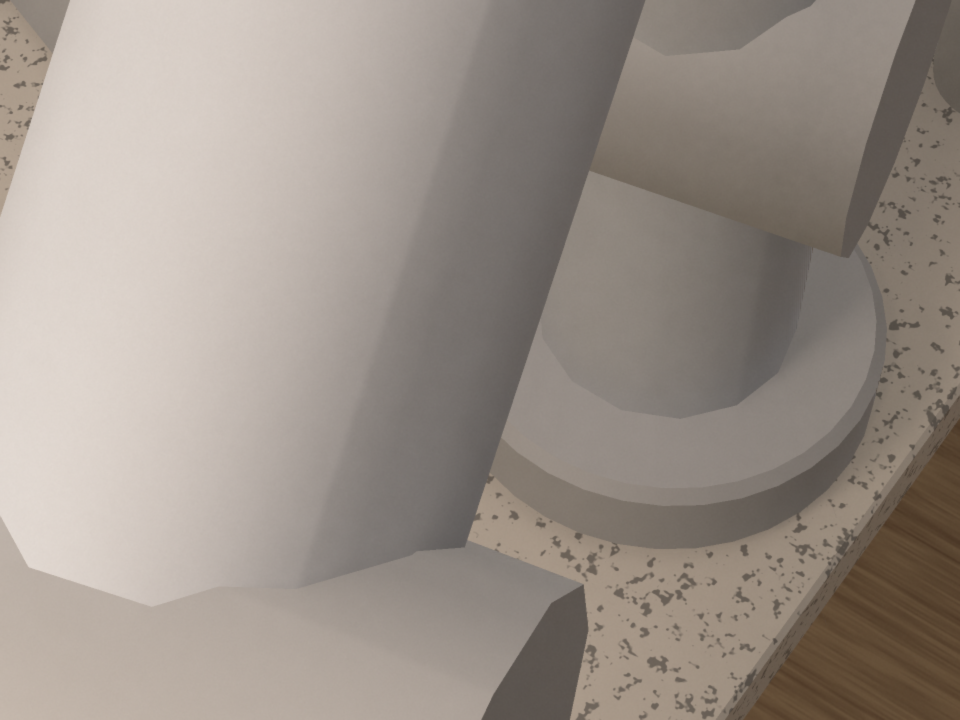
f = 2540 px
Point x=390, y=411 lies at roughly 364 mm from the camera.
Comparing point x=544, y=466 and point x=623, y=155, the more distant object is point x=544, y=466.
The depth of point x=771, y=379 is 814 mm.
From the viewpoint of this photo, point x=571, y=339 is 796 mm away.
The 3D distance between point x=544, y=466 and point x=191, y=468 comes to 447 mm.
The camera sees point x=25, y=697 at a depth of 349 mm.
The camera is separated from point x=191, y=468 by 356 mm.
